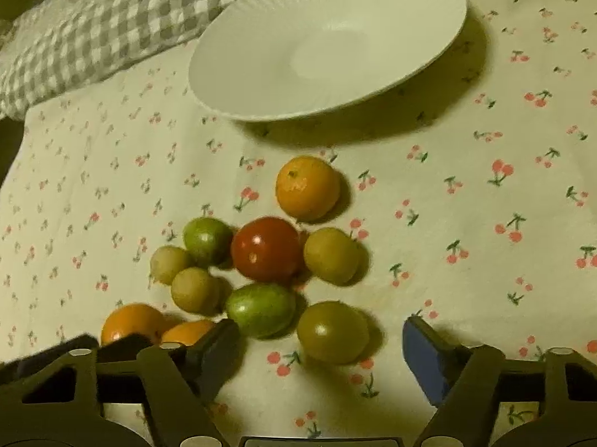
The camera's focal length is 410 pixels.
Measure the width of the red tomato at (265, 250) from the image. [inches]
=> 1.4 in.
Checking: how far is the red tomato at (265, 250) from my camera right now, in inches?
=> 7.8 in.
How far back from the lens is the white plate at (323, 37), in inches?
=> 12.5 in.
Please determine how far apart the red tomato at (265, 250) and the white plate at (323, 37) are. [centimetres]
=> 20.8 cm.
